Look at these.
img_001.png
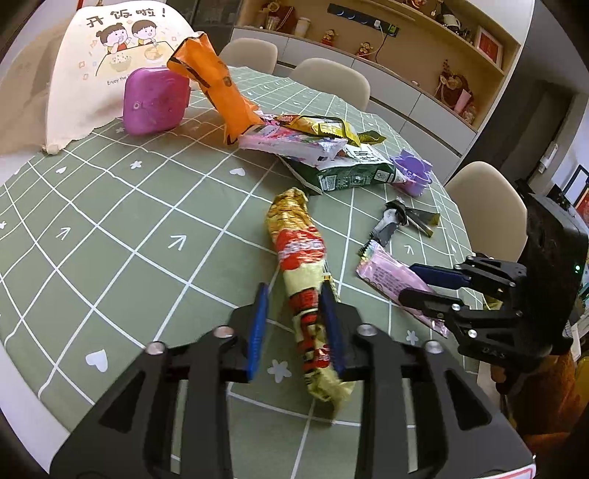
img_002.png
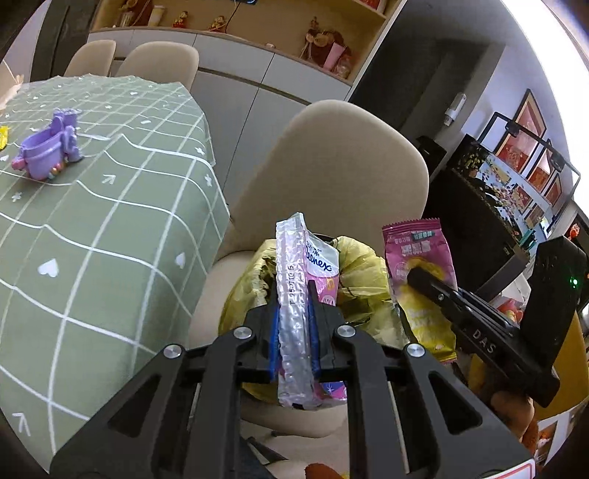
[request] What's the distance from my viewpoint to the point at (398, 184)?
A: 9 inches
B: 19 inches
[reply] B
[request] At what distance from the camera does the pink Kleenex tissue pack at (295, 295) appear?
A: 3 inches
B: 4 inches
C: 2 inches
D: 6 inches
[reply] B
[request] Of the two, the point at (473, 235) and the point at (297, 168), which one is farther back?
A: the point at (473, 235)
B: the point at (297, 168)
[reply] A
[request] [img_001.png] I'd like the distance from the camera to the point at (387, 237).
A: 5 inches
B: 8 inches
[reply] B
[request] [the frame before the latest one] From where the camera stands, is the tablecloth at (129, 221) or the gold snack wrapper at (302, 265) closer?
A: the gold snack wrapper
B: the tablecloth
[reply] A
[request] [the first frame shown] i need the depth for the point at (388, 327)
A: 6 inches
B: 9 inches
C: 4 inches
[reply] A
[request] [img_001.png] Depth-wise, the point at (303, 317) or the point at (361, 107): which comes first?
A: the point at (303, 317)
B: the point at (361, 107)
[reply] A
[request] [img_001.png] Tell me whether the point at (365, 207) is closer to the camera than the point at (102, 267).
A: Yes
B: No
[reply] B
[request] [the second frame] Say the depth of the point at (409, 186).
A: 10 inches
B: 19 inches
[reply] B
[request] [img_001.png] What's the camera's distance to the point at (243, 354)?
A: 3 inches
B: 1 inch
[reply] A
